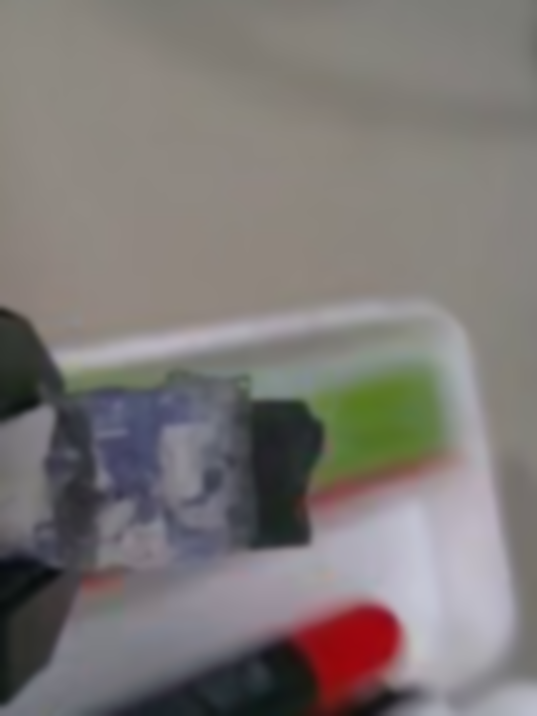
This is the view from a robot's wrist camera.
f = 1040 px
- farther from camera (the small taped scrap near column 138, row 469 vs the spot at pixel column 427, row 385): The spot at pixel column 427, row 385.
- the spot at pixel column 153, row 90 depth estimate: 0.221 m.
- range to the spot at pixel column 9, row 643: 0.077 m.
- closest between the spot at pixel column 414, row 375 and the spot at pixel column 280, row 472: The spot at pixel column 280, row 472.
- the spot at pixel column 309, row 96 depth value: 0.255 m.
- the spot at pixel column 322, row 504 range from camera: 0.224 m.
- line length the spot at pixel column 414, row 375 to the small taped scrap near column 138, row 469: 0.154 m.
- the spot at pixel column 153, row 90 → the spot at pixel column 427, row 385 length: 0.089 m.
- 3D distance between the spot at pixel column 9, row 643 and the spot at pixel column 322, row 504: 0.151 m.
